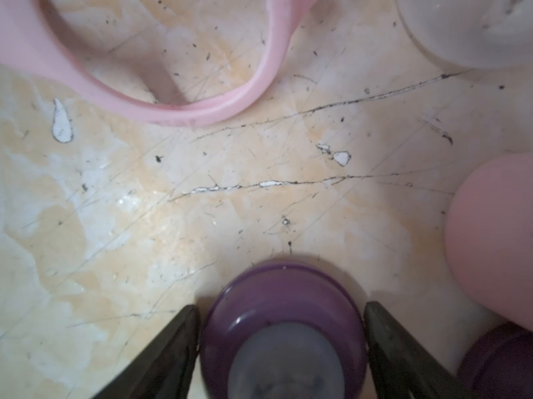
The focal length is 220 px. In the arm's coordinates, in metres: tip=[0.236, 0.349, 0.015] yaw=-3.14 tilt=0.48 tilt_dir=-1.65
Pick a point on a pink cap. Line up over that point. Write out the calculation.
Pink cap: at (524, 242)
Where the gripper would land: (280, 318)
Offset right in the image ~ 0.077 m
Offset up in the image ~ 0.037 m
Image right, in the arm's axes = (cos(yaw), sin(yaw)) = (cos(-3.14), sin(-3.14)) = (-1.000, -0.002)
Image up, in the arm's axes = (-sin(yaw), cos(yaw)) = (0.002, -1.000)
Move = offset right * image right + offset up * image up = 0.077 * (-1.000, -0.002) + 0.037 * (0.002, -1.000) = (-0.077, -0.037) m
New position = tip + move = (0.236, 0.349) + (-0.077, -0.037) = (0.159, 0.312) m
Distance to move = sqrt((-0.077)**2 + (-0.037)**2) = 0.085 m
Already lined up (within 0.02 m)? 0.085 >= 0.02, so no
